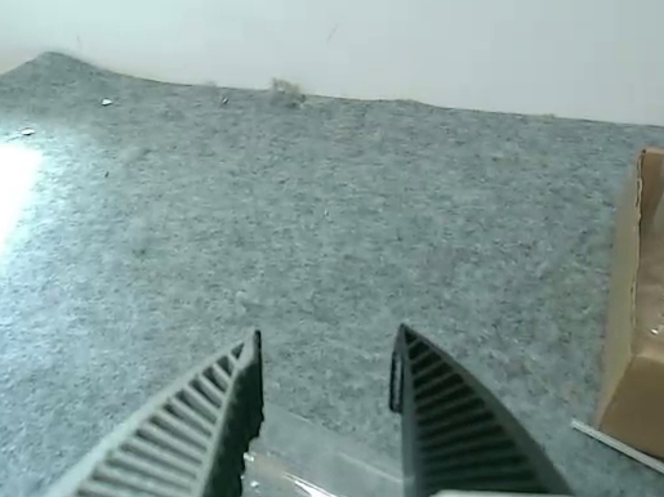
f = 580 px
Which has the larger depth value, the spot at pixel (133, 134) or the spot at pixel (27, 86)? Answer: spot at pixel (27, 86)
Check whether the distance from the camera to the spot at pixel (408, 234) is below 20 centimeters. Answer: Nope
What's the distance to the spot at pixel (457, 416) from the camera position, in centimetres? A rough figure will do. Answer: 9
